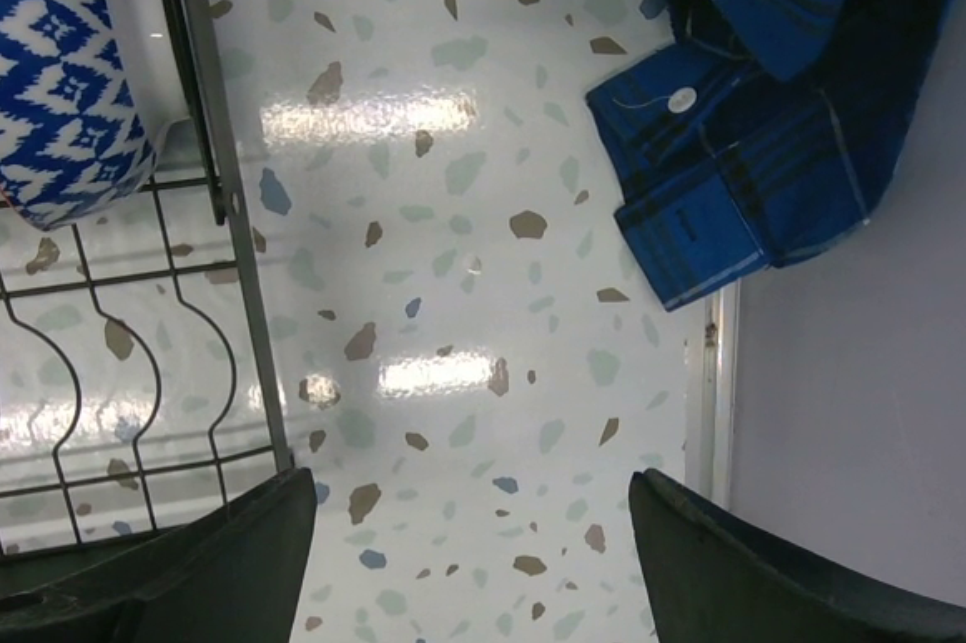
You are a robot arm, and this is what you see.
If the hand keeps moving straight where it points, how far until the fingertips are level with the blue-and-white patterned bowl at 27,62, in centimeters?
10.3 centimeters.
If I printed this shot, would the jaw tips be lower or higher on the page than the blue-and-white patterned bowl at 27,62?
Lower.
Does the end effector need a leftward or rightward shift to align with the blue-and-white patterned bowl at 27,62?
Left.
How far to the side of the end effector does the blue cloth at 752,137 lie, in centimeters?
12.5 centimeters to the right.
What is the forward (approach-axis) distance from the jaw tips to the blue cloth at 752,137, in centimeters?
19.5 centimeters.
